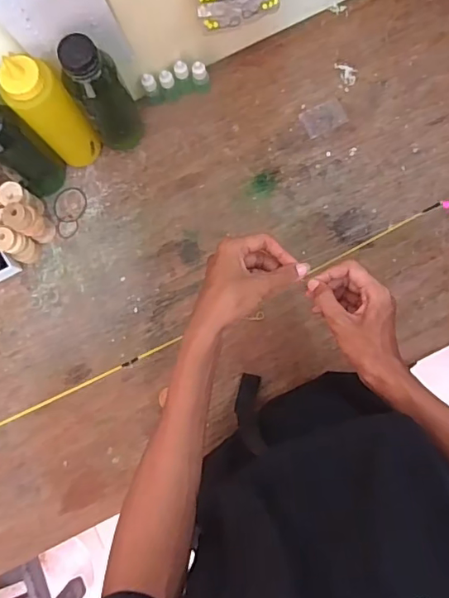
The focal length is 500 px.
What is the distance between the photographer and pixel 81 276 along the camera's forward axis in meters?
0.690

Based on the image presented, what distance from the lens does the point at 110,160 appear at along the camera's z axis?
703 millimetres

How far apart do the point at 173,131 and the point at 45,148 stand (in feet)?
0.571

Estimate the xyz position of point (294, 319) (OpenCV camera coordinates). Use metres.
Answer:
(0.094, 0.027, 0.665)

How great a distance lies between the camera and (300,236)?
675 millimetres

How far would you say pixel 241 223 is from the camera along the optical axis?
2.237 ft

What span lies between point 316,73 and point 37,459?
0.640 meters

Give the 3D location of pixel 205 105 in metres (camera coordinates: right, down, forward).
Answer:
(-0.026, -0.273, 0.704)

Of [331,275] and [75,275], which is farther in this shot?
[75,275]

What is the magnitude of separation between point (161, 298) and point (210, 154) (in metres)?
0.212

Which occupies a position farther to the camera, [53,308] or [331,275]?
[53,308]

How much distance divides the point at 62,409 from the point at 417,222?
0.527 m

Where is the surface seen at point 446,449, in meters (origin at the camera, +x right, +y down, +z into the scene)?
(0.192, 0.129, 0.430)

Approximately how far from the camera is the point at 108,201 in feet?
2.293

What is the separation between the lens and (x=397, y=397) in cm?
45.9

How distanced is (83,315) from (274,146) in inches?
13.66

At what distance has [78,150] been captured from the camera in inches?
27.11

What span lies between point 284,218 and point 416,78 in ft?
0.900

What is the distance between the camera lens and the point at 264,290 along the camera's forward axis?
0.481m

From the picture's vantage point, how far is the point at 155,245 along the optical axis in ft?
2.262
